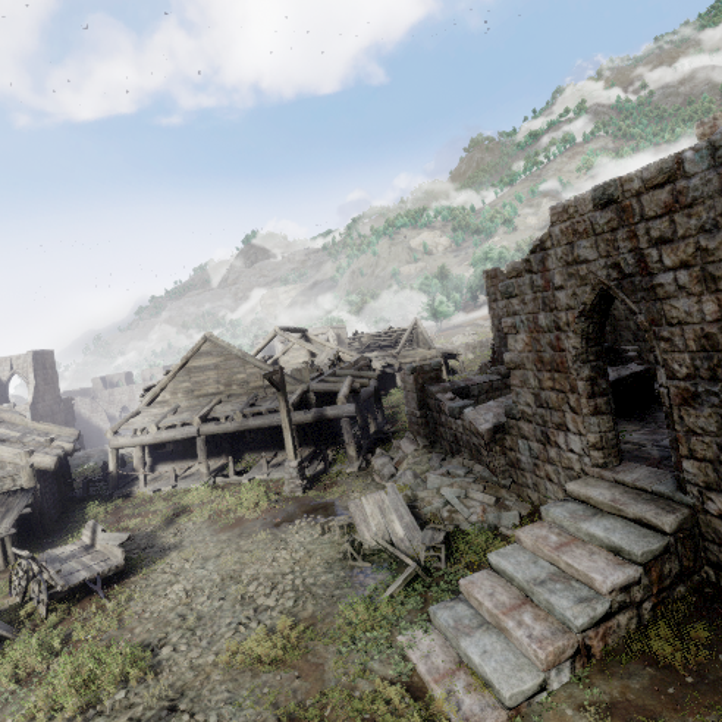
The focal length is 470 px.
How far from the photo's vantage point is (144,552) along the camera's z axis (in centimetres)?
1513

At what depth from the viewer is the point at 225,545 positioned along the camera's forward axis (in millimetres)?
14674

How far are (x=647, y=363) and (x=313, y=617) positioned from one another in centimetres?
1743

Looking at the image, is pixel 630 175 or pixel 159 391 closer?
pixel 630 175

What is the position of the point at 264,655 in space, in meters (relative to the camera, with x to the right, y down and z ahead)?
(-1.78, 5.40, 9.23)

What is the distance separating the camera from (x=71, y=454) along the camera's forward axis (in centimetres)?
2097

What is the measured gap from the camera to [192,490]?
19630 millimetres

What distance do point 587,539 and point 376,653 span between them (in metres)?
4.43

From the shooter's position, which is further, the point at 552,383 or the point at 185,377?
the point at 185,377

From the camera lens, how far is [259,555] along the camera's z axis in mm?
13437

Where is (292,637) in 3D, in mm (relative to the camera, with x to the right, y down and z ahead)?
(-1312, 5266, 9541)

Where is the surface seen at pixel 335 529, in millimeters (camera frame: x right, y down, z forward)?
(-709, 4569, 13398)

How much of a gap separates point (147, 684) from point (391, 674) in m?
4.54

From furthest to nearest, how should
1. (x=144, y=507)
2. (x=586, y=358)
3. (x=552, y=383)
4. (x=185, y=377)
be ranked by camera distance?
(x=185, y=377)
(x=144, y=507)
(x=552, y=383)
(x=586, y=358)

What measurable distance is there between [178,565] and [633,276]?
534 inches

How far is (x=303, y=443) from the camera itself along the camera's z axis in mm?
22458

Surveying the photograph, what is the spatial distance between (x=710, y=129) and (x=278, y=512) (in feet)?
95.0

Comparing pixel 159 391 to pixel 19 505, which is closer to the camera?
pixel 19 505

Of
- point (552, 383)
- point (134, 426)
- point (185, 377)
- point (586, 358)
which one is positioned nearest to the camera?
point (586, 358)

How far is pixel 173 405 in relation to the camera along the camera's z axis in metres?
23.5

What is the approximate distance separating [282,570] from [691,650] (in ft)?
28.6

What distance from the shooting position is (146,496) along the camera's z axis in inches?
818

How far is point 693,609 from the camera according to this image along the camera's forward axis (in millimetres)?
8130
